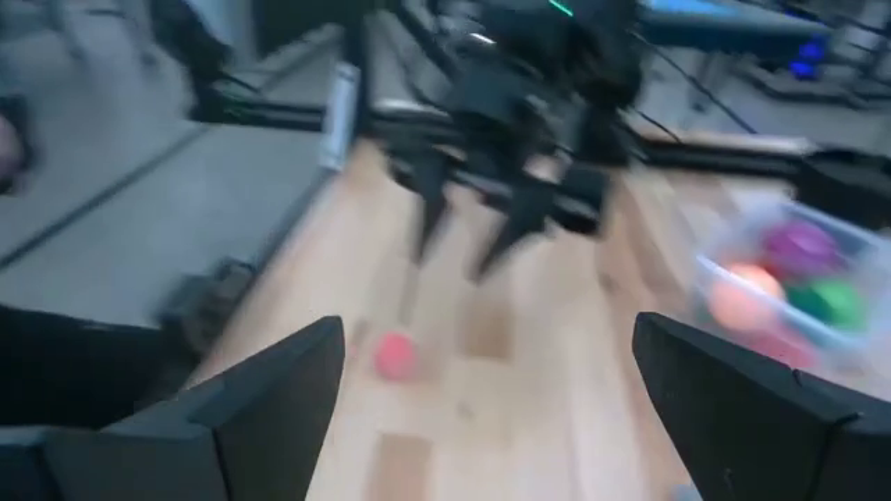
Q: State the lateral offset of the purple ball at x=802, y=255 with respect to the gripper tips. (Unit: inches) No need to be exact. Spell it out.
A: Right by twelve inches
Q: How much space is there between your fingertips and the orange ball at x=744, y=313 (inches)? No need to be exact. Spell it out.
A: Twelve inches
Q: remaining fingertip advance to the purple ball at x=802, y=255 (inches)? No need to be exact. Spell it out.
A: Eleven inches
